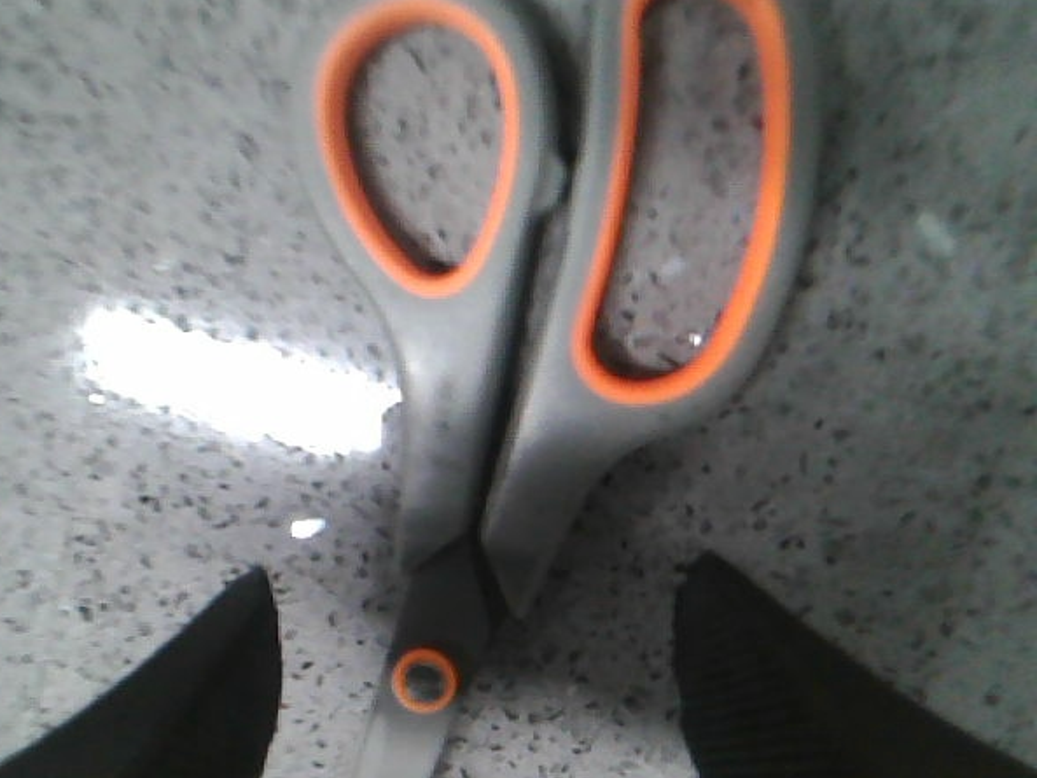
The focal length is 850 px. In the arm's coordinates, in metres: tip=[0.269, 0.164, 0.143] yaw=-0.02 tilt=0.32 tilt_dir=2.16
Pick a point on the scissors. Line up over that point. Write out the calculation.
Scissors: pixel (502, 455)
Going straight down, the gripper lands at: (509, 587)
Error right in the image ≈ 0.000 m
Error up in the image ≈ 0.021 m
Image right, in the arm's axes = (cos(yaw), sin(yaw)) = (cos(-0.02), sin(-0.02)) = (1.000, -0.020)
Image up, in the arm's axes = (-sin(yaw), cos(yaw)) = (0.020, 1.000)
Move = error right * image right + error up * image up = 0.000 * (1.000, -0.020) + 0.021 * (0.020, 1.000) = (0.000, 0.021) m
New position = tip + move = (0.269, 0.164) + (0.000, 0.021) = (0.269, 0.185) m
Distance to move = sqrt(0.000^2 + 0.021^2) = 0.021 m
Already lined up (within 0.02 m)? 0.021 >= 0.02, so no
